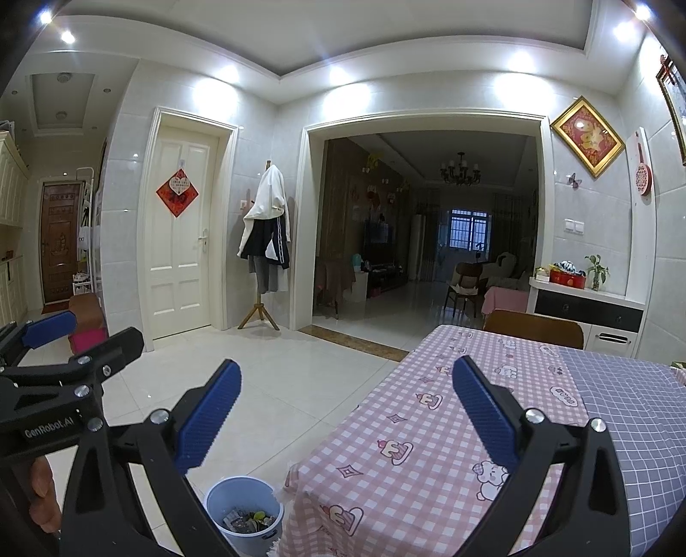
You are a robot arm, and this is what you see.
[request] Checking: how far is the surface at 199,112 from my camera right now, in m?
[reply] 1.784 metres.
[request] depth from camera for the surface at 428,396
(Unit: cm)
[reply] 47.3 centimetres.
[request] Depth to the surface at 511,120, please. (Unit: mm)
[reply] 1458 millimetres.
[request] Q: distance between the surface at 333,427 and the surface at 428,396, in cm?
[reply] 102.3 centimetres.
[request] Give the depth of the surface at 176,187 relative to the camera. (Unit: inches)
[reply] 79.2 inches.
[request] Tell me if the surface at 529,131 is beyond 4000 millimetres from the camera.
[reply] Nope.
